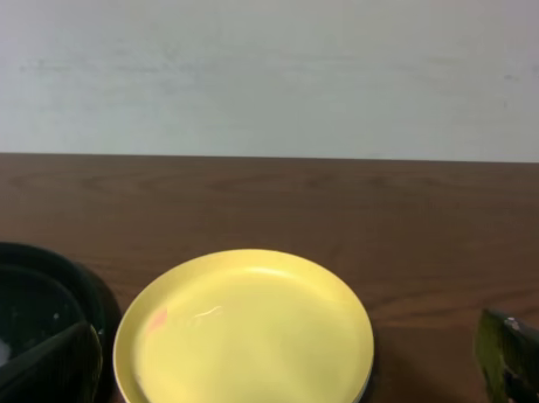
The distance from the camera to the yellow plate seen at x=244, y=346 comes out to 12 inches.
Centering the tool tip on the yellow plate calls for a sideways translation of 1 inch to the left.
